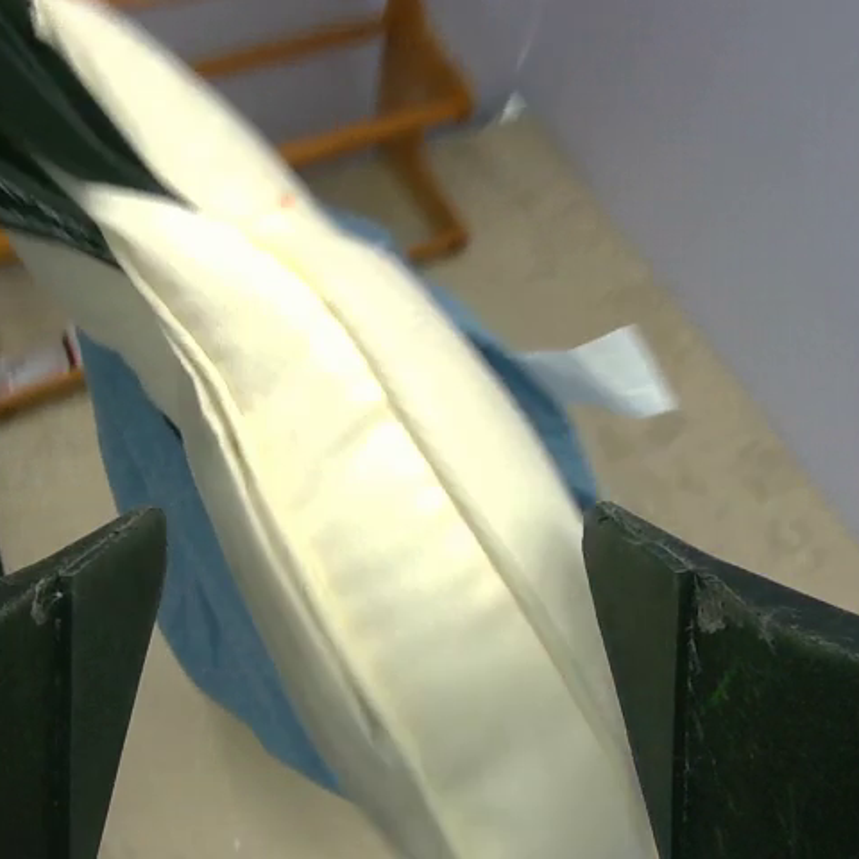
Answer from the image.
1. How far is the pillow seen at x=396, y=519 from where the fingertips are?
roughly 1.1 centimeters
